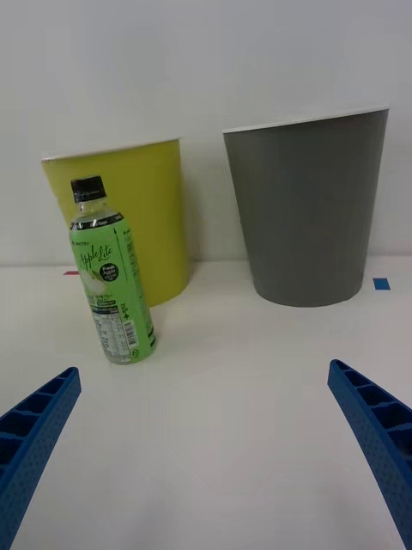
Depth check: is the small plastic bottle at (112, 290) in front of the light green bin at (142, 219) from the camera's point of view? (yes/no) yes
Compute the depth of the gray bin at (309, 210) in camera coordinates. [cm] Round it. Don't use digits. thirty-nine centimetres
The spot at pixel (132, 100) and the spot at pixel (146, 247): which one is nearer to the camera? the spot at pixel (146, 247)
